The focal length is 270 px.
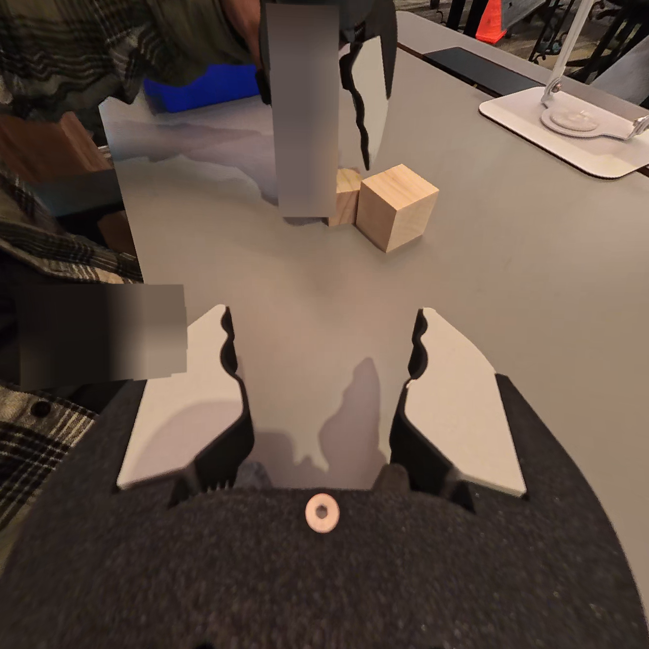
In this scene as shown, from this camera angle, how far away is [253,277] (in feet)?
0.851

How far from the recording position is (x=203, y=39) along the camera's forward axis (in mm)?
238

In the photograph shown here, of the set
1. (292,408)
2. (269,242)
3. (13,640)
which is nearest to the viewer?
(13,640)

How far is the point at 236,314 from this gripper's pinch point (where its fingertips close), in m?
0.122

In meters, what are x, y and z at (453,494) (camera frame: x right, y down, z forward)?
(0.029, 0.038, 0.061)

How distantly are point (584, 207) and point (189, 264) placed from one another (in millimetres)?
436

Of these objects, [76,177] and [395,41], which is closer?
[395,41]

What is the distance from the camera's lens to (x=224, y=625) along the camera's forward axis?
3.7cm

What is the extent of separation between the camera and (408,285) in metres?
0.254

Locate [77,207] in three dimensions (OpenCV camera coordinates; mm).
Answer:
(-350, -166, 385)

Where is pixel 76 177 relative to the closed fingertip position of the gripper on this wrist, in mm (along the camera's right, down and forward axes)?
(-380, -216, 274)

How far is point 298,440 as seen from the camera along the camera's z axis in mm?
186

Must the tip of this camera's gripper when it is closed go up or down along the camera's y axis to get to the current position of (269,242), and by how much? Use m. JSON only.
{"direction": "up", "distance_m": 0.076}

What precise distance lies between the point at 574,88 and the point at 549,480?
710mm

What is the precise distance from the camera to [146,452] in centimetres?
6.2

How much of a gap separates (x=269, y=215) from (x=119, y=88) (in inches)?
7.57

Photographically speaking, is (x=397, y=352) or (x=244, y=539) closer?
(x=244, y=539)

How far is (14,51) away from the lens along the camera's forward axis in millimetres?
229

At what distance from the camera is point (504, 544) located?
0.150 ft

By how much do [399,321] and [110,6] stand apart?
0.348m

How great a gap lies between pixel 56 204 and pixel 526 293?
60.0cm

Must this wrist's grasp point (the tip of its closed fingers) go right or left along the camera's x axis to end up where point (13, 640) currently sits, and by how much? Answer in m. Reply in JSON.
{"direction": "left", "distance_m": 0.044}

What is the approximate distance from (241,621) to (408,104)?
1.905ft

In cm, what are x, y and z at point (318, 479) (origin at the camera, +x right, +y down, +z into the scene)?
(-0.4, 9.9, 17.5)

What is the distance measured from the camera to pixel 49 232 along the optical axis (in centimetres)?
27.9

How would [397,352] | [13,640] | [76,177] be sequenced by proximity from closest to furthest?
[13,640], [397,352], [76,177]

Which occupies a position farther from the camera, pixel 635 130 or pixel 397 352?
pixel 635 130
